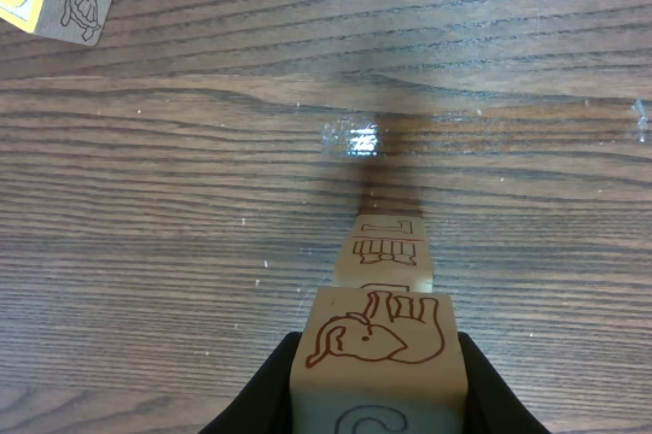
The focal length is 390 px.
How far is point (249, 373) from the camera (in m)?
0.203
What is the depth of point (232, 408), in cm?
6.2
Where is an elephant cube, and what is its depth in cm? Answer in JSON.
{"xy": [378, 371], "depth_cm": 7.2}
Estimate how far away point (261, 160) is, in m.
0.172
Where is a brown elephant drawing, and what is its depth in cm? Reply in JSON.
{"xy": [367, 336], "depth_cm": 8.0}
